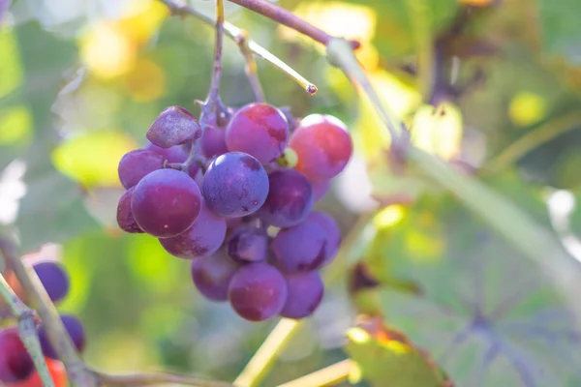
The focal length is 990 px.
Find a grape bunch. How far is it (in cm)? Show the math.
Location: (241, 203)
Endpoints: (146, 135), (330, 261)
Size in the image = √((330 − 146)² + (261 − 135)²) = 223 px
Real size ≈ 6.1 cm
Depth = focal length × real size / size in the image = 990 × 6.1 / 223 = 27.1 cm
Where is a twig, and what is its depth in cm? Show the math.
Location: (250, 66)
Endpoints: (240, 31), (260, 102)
Size in the image = √((260 − 240)² + (102 − 31)²) = 74 px
Real size ≈ 2.2 cm
Depth = focal length × real size / size in the image = 990 × 2.2 / 74 = 29.4 cm
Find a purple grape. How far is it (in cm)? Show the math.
Location: (166, 202)
Endpoints: (137, 223), (195, 183)
Size in the image = √((195 − 137)² + (223 − 183)²) = 70 px
Real size ≈ 1.7 cm
Depth = focal length × real size / size in the image = 990 × 1.7 / 70 = 24.0 cm
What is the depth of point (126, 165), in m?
0.261
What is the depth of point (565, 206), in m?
0.369
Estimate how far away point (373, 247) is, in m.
0.379
